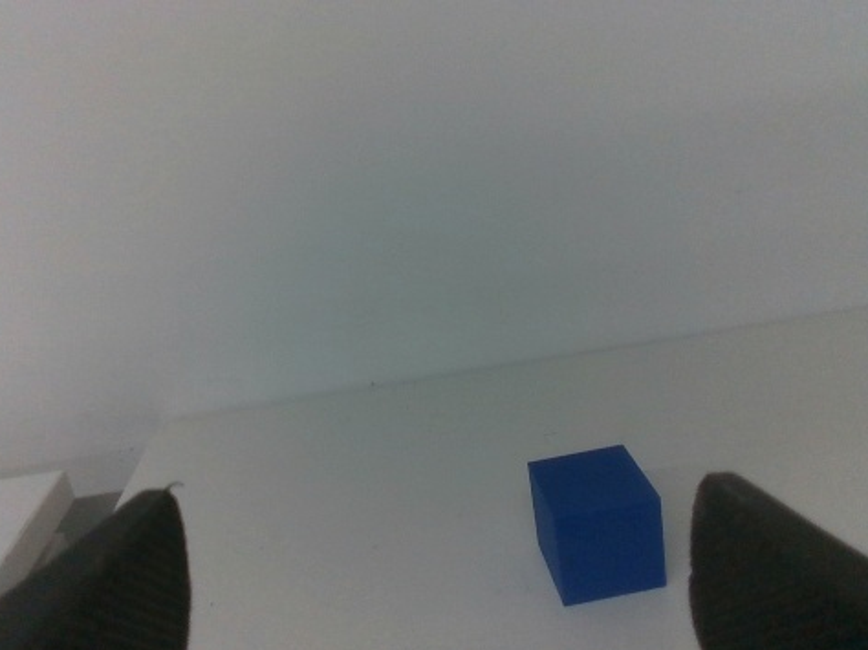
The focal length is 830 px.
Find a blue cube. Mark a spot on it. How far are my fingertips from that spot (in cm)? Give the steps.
Where the fingertips would meet: at (439, 545), depth: about 11.9 cm
Blue cube: at (599, 524), depth: about 37.5 cm
Forward = object depth - fingertip depth = 37.5 - 11.9 = 25.6 cm
Right of the fingertips: about 8.1 cm
Down from the fingertips: about 5.7 cm
Distance = sqrt(forward^2 + right^2 + down^2) = sqrt(25.6^2 + 8.1^2 + 5.7^2) = 27.4 cm
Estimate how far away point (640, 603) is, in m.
0.39
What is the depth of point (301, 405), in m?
0.65
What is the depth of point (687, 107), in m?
0.58
